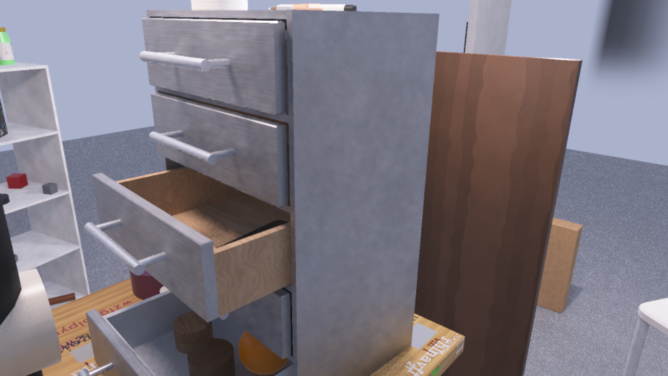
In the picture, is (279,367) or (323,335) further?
(279,367)

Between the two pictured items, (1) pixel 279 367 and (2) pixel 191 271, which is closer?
(2) pixel 191 271

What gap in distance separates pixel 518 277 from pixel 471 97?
0.39 metres

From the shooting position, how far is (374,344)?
620mm

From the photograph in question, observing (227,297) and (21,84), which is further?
(21,84)

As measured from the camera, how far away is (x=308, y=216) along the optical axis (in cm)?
47.0

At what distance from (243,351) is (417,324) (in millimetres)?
284

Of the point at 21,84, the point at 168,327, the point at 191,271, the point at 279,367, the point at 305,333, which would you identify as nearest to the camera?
the point at 191,271

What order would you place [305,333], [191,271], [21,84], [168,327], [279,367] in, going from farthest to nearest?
[21,84] → [168,327] → [279,367] → [305,333] → [191,271]

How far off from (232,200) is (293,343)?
0.888 feet

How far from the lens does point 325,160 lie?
0.47m

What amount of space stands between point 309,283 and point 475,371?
2.570 ft

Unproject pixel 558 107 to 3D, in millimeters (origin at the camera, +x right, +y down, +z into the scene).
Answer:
(403, -145, 846)

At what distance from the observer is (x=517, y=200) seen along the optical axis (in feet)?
3.08

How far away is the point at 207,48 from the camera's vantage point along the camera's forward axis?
478 mm

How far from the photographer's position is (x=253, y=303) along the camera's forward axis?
53.1 cm

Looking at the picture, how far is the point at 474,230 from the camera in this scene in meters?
1.02

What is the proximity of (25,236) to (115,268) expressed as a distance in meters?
0.65

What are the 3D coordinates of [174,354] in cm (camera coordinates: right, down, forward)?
(-22.0, 22.9, 65.0)

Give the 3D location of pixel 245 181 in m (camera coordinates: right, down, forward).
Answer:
(-0.091, -0.007, 0.485)

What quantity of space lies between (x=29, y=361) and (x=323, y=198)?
0.33 meters

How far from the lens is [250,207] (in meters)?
0.69

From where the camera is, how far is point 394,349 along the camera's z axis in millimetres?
661
